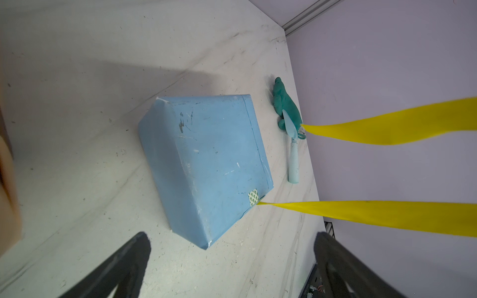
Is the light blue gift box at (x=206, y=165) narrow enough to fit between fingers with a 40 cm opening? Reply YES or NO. YES
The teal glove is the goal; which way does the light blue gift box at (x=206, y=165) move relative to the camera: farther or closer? farther
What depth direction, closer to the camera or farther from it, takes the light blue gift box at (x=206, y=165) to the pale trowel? farther
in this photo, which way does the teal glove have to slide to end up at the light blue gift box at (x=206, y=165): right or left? left
